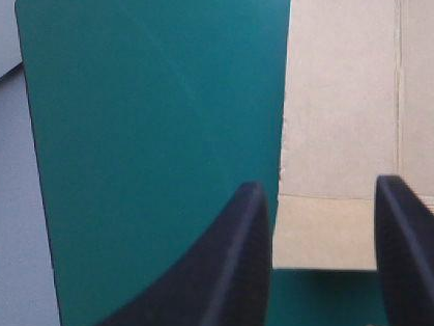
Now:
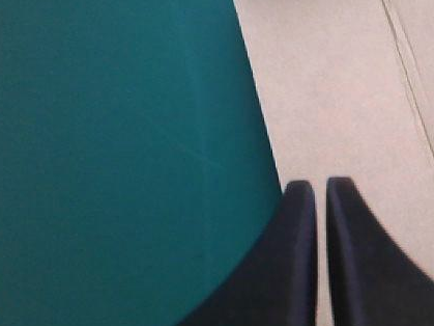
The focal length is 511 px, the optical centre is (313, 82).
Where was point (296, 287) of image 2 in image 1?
on the gripper
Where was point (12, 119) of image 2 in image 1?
[94, 249]
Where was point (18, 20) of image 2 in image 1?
[98, 170]
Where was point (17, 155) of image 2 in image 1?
[98, 278]
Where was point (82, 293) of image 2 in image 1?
out of view
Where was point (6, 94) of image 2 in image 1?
[90, 230]
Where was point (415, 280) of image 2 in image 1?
on the gripper
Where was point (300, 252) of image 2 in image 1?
on the gripper
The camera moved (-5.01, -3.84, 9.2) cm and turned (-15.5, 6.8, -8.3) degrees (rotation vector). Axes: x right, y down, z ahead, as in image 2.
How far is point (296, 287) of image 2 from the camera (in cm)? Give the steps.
Match in image 1: it moves with the camera, so can't triangulate
Estimated depth ≈ 7.5 cm
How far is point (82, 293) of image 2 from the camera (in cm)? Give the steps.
Match in image 1: out of view, so can't triangulate
Estimated depth ≈ 36.3 cm
